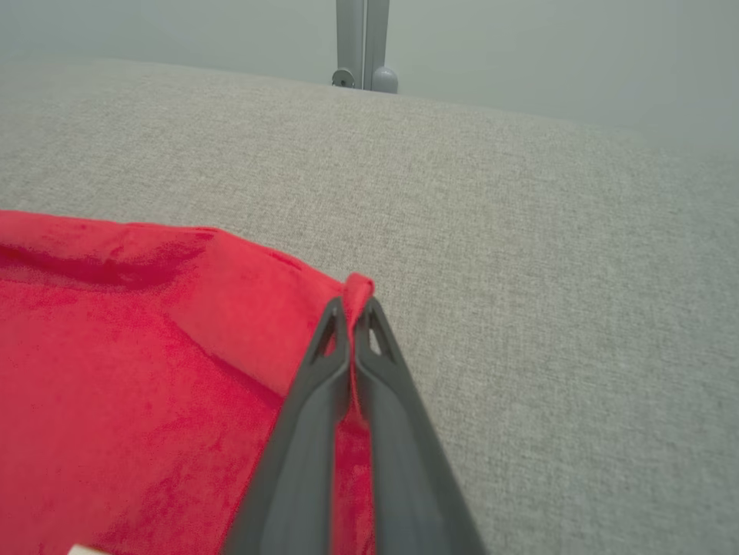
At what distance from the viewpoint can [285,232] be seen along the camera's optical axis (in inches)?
7.24

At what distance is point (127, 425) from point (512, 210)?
200mm

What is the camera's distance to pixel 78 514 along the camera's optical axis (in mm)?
107

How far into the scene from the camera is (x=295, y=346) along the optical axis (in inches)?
5.17

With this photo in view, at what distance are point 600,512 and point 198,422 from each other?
138mm

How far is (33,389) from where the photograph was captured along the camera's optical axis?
128mm

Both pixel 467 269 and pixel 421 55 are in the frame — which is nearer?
pixel 467 269

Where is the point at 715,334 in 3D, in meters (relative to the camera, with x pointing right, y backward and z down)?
(0.152, -0.175, 0.025)

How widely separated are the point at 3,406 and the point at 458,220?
209 mm

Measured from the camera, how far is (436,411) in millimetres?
142

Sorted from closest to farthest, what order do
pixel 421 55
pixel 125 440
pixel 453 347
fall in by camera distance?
pixel 125 440 < pixel 453 347 < pixel 421 55

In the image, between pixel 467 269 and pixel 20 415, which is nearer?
pixel 20 415

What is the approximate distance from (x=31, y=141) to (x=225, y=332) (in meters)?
0.208

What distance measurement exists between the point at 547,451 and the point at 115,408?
154mm

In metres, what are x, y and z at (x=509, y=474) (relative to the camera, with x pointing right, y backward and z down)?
(0.048, -0.132, 0.067)

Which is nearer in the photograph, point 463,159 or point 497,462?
point 497,462

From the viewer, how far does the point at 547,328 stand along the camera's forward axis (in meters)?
0.167

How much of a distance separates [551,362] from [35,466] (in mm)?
191

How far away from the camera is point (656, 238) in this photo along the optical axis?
20.6 cm

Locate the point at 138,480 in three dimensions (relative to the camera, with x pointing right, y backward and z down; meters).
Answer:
(-0.074, -0.114, 0.065)

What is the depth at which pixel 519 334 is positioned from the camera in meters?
0.163

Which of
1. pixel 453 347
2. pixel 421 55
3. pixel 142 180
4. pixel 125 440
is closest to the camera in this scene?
pixel 125 440

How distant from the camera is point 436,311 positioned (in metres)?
0.166
